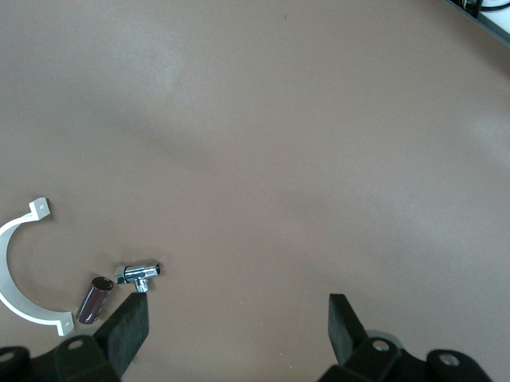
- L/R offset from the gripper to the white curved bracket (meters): left: 0.329
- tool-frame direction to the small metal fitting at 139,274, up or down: down
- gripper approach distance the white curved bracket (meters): 0.274
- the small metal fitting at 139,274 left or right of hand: left
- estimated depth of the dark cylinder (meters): 0.429
